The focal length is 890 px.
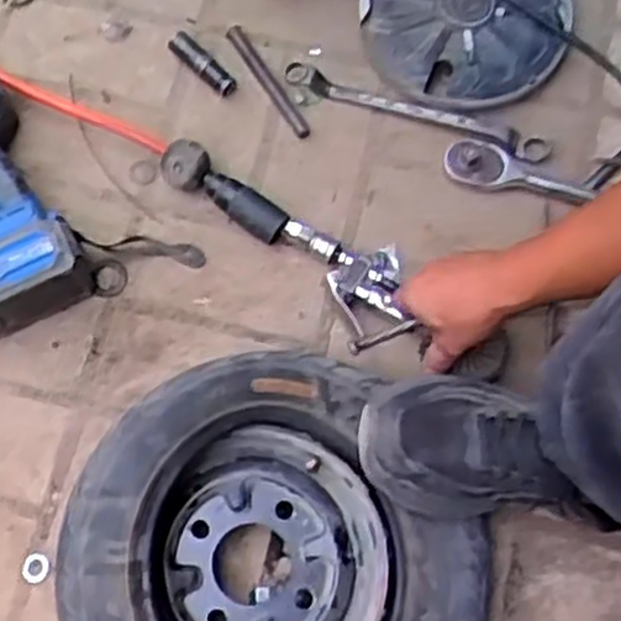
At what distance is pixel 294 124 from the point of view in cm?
86.8

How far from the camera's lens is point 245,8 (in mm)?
906

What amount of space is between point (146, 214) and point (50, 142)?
0.13 metres

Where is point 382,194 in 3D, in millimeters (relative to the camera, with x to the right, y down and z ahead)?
(69, -111, 855)

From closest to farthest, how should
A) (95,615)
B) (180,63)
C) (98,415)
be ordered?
(95,615) → (98,415) → (180,63)

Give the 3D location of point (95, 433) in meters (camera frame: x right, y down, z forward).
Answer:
(-0.190, 0.109, 0.785)

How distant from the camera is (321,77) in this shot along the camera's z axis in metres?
0.88

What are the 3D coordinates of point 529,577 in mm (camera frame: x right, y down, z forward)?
(180, 219, 752)

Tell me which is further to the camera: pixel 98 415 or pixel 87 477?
pixel 98 415

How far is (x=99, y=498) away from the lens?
2.201 feet

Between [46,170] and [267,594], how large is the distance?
0.45 metres

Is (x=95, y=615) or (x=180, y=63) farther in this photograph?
(x=180, y=63)

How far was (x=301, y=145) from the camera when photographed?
2.853 feet

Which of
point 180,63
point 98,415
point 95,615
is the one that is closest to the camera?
point 95,615

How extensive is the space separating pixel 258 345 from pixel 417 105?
0.916ft

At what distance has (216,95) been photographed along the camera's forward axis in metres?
0.87

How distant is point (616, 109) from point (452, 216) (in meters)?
0.19

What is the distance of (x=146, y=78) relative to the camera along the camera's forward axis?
920 mm

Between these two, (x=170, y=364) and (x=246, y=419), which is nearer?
(x=246, y=419)

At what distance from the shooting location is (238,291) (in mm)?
825

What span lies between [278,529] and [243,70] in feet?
1.45

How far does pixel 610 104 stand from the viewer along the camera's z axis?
855mm

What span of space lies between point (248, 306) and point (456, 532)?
267 mm
